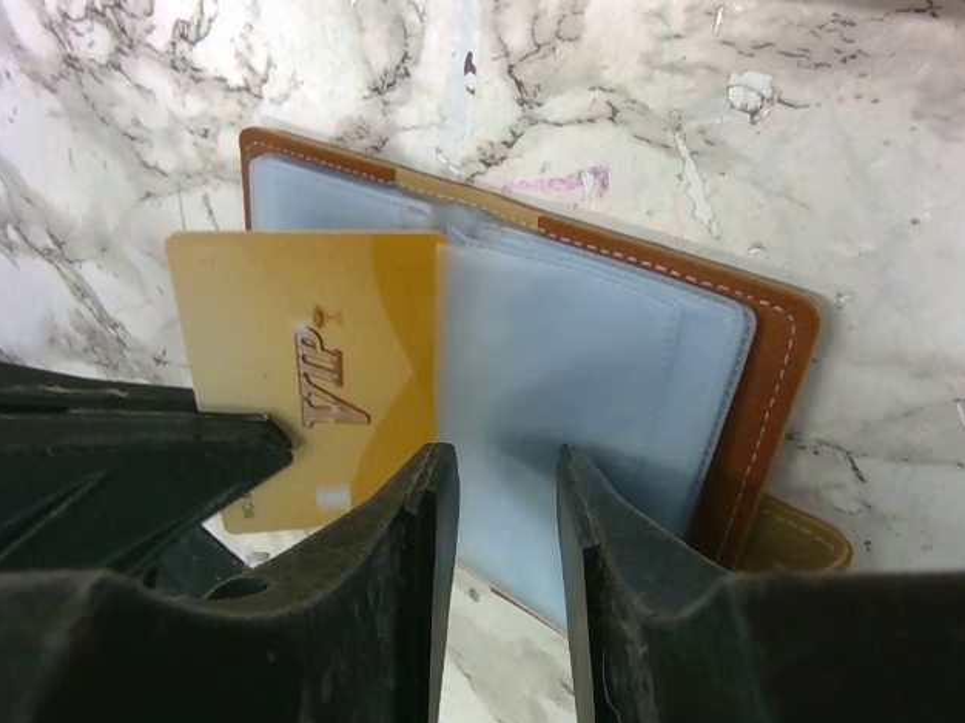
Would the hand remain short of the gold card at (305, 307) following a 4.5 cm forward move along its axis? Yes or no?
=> no
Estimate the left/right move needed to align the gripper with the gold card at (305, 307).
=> 4.1 cm left
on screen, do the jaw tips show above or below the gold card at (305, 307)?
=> below
